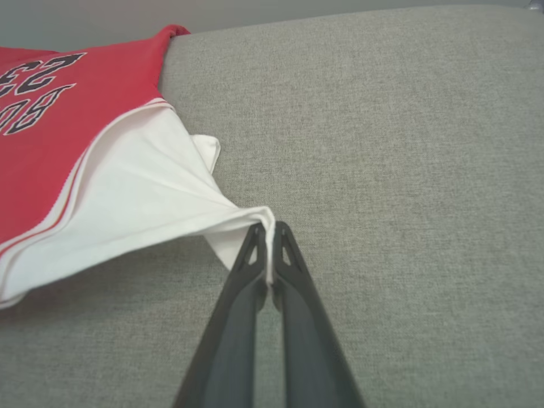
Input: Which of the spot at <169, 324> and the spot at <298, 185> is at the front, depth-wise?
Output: Should be the spot at <169, 324>.
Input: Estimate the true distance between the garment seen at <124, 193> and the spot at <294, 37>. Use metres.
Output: approx 0.195 m
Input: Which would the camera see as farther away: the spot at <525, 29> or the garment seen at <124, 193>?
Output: The more distant is the spot at <525, 29>.
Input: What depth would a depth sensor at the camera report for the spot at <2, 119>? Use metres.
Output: Close to 0.212 m.
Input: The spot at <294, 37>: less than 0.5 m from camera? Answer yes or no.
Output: Yes
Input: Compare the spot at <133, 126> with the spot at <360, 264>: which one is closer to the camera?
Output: the spot at <360, 264>
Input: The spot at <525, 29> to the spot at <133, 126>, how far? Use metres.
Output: Best guess: 0.324 m.
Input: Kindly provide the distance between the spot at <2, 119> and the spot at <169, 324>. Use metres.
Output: Somewhere around 0.230 m.
